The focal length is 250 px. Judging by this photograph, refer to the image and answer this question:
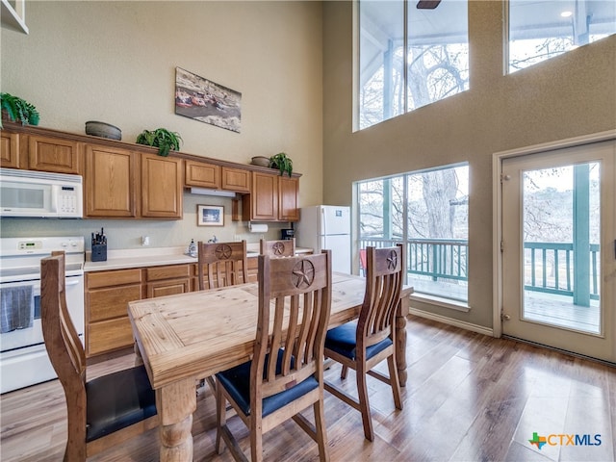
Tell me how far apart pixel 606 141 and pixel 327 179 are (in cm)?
350

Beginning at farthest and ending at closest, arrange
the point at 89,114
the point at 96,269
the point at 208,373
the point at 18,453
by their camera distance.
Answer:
the point at 89,114, the point at 96,269, the point at 18,453, the point at 208,373

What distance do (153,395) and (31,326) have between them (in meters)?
1.62

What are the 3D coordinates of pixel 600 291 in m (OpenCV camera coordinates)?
(2.66, 0.55, 2.26)

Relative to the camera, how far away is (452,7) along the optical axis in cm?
332

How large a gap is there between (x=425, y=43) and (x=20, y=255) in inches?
213

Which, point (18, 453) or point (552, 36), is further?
point (552, 36)

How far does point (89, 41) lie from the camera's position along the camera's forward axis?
2730mm

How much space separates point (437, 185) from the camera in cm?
354

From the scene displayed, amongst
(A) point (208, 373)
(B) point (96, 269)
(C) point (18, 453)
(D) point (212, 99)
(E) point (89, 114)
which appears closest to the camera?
(A) point (208, 373)

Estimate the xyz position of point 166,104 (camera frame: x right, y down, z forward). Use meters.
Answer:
(-1.84, -1.64, 3.22)

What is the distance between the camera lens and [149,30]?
3107 millimetres

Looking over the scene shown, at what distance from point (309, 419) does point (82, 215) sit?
2.67m

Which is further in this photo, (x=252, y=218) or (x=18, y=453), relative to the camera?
(x=252, y=218)

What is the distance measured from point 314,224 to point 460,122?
2372 millimetres

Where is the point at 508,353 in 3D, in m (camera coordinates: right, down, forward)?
(1.95, 1.19, 2.40)

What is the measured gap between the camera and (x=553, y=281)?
8.28 ft

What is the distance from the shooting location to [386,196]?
410 cm

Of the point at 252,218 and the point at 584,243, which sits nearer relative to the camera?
the point at 584,243

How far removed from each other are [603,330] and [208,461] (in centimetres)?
330

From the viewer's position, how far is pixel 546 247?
2539 mm

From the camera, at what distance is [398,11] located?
3.87 metres

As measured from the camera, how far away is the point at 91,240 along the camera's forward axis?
2.67 meters
